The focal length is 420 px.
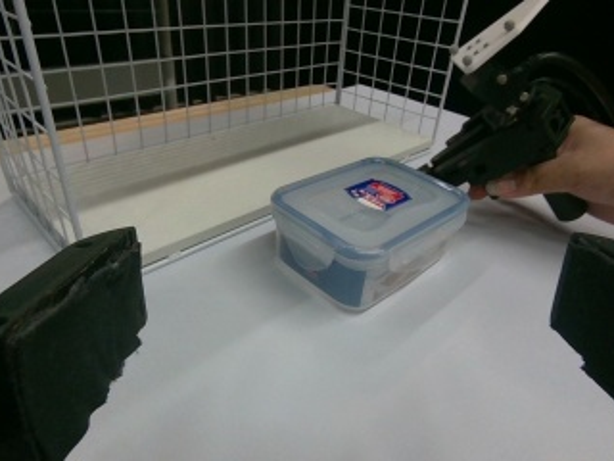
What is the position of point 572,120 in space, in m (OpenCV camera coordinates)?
(0.187, -0.078, 0.290)

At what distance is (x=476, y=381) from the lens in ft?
0.73

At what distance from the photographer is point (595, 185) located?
0.30 metres

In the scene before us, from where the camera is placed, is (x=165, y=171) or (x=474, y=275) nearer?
(x=474, y=275)

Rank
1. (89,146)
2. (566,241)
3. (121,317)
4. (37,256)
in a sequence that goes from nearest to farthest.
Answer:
1. (121,317)
2. (37,256)
3. (566,241)
4. (89,146)

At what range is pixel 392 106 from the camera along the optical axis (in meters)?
0.64

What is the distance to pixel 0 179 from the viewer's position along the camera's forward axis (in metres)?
0.37

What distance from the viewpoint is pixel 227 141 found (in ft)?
1.43

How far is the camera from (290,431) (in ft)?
0.63

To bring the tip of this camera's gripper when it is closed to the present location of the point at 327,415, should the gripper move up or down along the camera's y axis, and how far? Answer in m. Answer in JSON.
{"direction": "down", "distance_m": 0.081}

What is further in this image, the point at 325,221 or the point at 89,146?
the point at 89,146

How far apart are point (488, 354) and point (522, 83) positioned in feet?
0.58

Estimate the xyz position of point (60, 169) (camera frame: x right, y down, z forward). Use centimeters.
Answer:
(-13.0, -3.2, 21.9)

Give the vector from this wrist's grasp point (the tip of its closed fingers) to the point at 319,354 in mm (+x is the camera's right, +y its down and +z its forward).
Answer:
(-3, 61, 117)

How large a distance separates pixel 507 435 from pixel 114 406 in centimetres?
18.7

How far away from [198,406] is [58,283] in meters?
0.15

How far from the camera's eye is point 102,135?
441 millimetres

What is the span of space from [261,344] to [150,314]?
70mm

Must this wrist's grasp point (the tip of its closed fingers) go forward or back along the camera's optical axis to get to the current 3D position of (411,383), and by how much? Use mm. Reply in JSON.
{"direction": "forward", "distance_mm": 105}

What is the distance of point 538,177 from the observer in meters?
0.31

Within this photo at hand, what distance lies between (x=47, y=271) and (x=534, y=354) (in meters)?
0.25

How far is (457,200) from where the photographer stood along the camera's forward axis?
0.29 meters

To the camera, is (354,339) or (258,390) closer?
(258,390)

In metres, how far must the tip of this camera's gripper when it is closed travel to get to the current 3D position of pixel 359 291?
0.13

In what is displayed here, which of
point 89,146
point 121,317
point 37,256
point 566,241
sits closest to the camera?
point 121,317

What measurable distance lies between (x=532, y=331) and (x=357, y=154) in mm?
245

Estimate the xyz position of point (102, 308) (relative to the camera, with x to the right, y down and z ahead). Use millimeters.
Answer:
(-36, 14, 74)
